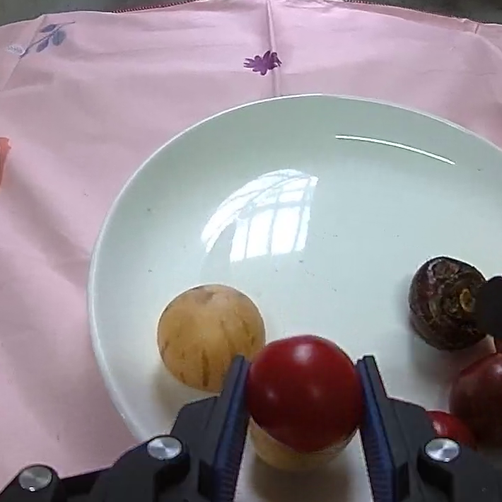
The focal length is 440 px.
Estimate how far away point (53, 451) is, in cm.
14.4
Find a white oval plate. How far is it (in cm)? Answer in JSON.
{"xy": [314, 204], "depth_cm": 23.9}
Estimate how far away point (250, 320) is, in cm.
15.9
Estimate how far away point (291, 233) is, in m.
0.226
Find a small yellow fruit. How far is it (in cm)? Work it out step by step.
Position in the image: (208, 326)
Edges: (170, 371), (245, 295)
Size in pixels = sqrt((245 - 170)**2 + (371 - 295)**2) = 107 px
Real size ~ 4.0 cm
Distance = focal length * real size / size in pixels = 440 * 4.0 / 107 = 16.4 cm
